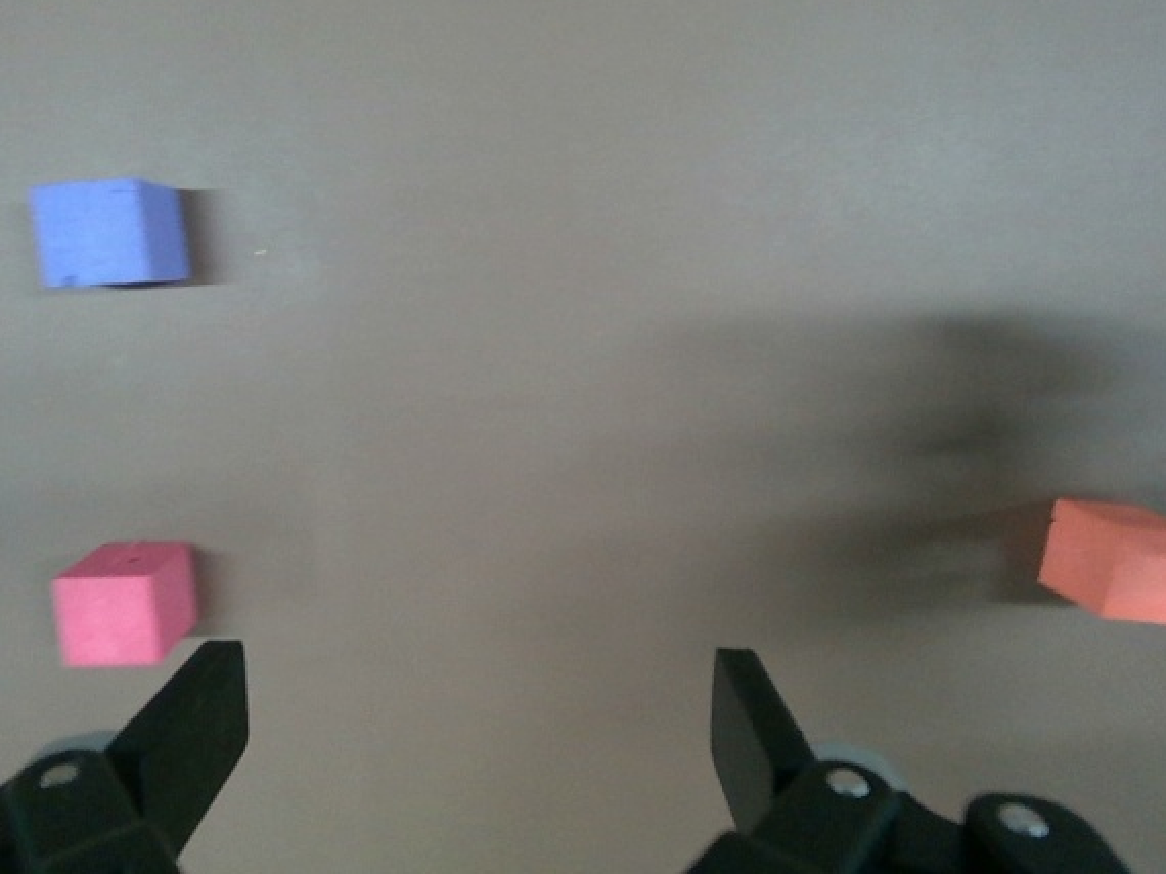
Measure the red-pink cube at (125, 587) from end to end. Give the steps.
Physical size ~ 8.1 cm
Edges: (125, 543), (125, 666)
Size in pixels = 666 - 543 = 123 px
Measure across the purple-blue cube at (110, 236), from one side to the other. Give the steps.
Physical size ~ 5.8 cm
Edges: (107, 181), (113, 284)
Size in pixels = sqrt((113 - 107)**2 + (284 - 181)**2) = 103 px
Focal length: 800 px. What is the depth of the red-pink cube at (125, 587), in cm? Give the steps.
Depth = focal length * physical size / size in pixels = 800 * 8.1 / 123 = 52.7 cm
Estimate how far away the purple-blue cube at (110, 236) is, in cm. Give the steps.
Depth = focal length * physical size / size in pixels = 800 * 5.8 / 103 = 45.0 cm
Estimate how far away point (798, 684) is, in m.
0.576
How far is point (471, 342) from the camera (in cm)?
52.9
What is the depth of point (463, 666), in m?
0.567
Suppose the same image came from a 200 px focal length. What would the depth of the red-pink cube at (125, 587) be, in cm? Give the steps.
Depth = focal length * physical size / size in pixels = 200 * 8.1 / 123 = 13.2 cm
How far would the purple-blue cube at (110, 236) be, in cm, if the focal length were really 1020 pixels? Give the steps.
Depth = focal length * physical size / size in pixels = 1020 * 5.8 / 103 = 57.4 cm
